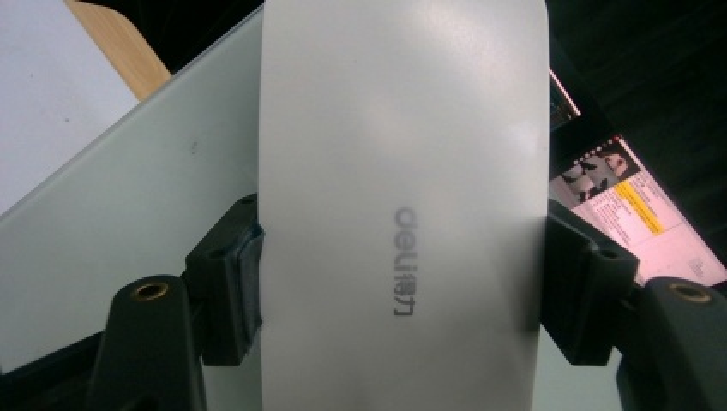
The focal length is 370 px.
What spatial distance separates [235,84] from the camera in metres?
0.112

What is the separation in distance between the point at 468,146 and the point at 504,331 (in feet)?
0.136

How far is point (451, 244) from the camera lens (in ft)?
0.264

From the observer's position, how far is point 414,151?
8.0cm

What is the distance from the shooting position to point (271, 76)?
0.258ft

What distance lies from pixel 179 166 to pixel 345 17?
7.0 centimetres

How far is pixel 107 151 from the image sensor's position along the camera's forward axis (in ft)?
0.369

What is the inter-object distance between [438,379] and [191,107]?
0.101m

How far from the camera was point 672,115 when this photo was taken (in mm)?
1180

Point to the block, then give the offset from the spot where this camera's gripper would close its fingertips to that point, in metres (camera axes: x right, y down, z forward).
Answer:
(403, 197), offset (0.000, -0.008, -0.033)

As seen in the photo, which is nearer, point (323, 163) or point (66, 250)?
point (323, 163)

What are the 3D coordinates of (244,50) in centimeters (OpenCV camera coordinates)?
(-3.5, -4.6, 11.0)

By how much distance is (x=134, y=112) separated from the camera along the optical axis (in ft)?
0.366

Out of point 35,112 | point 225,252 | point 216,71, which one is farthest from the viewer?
point 35,112

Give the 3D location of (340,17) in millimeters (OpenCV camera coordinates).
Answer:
(-5, -40, 79)

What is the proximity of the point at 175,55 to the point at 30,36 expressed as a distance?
0.773m

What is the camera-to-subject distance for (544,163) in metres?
0.080

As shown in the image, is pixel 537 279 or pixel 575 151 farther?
pixel 575 151
